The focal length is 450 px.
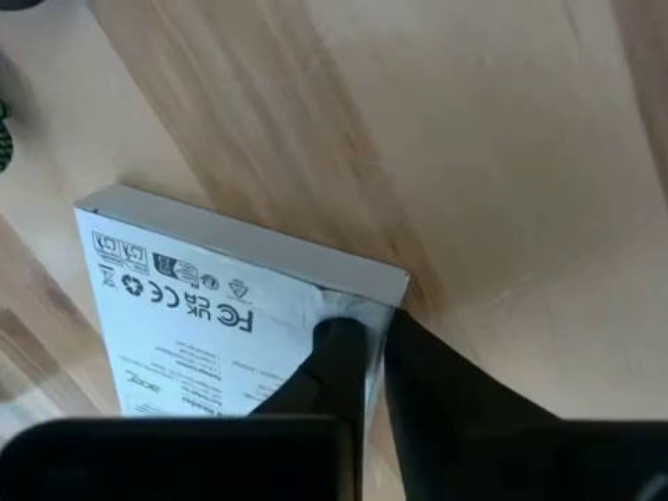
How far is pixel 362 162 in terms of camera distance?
75 millimetres

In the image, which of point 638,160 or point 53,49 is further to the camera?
point 53,49

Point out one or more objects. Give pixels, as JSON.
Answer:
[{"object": "flat white labelled packet", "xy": [223, 327]}]

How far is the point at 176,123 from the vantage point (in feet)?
0.272

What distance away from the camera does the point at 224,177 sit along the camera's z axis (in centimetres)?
8.6

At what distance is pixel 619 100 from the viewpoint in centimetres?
5.7

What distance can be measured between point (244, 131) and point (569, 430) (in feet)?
0.216

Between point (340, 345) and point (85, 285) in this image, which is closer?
point (340, 345)

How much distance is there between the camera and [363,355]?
81mm

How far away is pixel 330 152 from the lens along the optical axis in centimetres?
7.5

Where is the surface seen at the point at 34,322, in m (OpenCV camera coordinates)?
(-0.094, 0.023, 0.141)

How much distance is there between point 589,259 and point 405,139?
0.112 ft

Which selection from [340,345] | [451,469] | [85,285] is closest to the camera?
[451,469]

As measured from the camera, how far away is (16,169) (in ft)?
0.346

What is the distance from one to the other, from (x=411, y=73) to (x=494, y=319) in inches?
1.80

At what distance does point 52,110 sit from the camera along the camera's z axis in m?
0.092

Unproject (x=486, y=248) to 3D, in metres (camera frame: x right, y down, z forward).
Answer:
(0.025, 0.000, 0.075)

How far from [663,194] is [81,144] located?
0.105 meters
